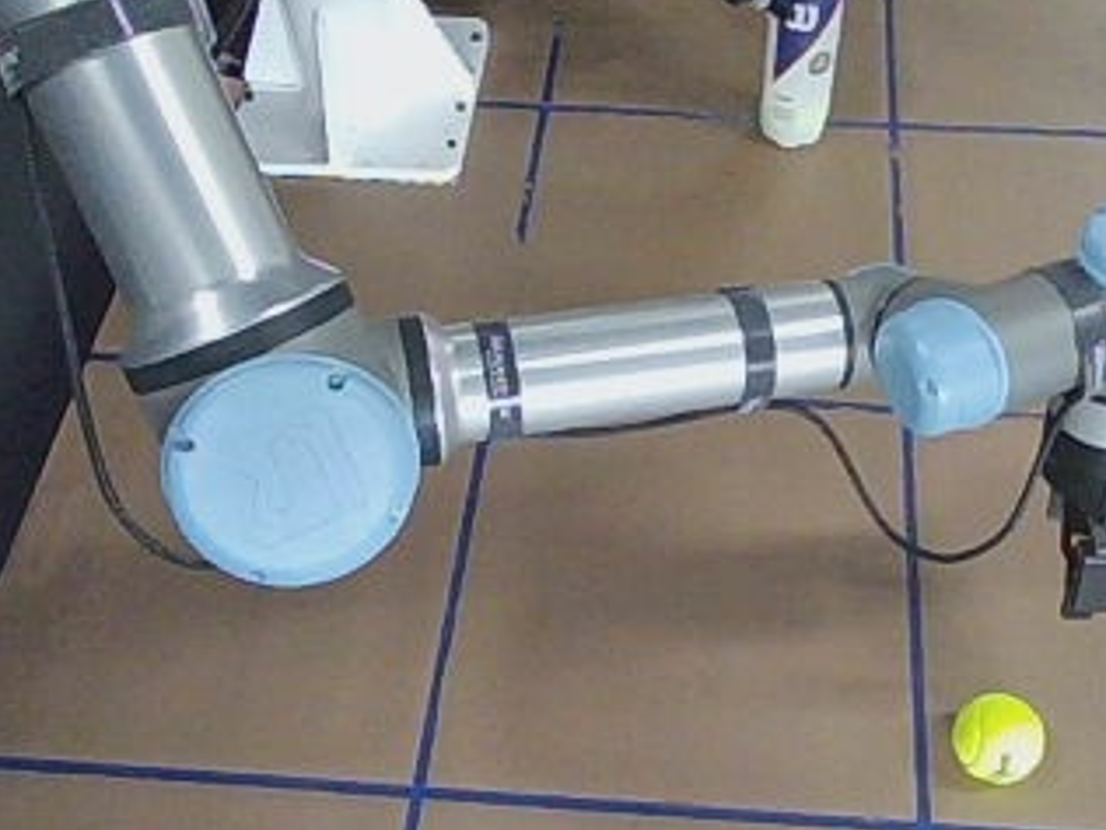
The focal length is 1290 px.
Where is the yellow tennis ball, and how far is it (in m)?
(999, 737), 0.986 m
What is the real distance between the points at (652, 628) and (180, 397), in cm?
58.2
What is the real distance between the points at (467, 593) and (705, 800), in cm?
27.2
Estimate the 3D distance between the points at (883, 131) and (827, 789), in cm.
76.6
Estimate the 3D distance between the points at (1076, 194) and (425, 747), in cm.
89.6
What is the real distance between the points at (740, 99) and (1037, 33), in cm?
38.6
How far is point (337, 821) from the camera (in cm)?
100.7
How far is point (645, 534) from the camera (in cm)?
115.6
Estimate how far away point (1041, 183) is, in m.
1.41
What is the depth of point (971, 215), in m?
1.39
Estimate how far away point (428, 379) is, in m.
0.76
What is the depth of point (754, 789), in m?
1.02
